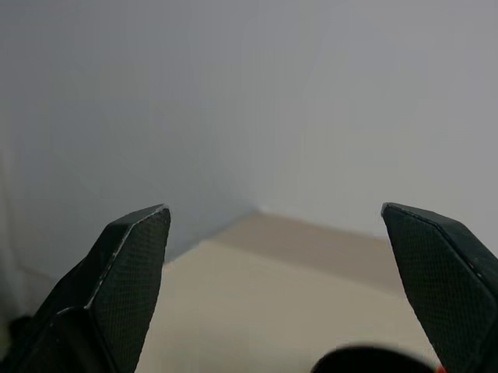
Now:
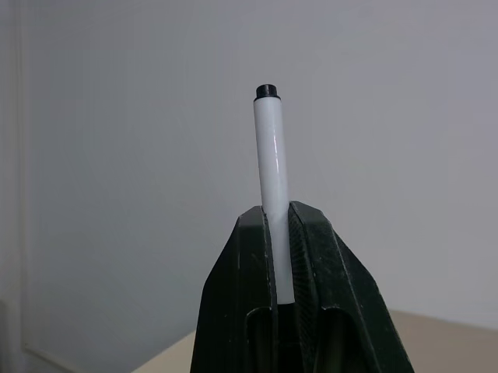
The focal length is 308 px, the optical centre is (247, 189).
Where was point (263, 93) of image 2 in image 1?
moved
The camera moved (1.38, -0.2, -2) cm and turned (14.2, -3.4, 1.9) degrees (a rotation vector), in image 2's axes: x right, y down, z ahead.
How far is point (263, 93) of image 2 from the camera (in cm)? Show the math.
Same point in image 1: it moved, so can't triangulate
Depth by eye ≈ 9.9 cm
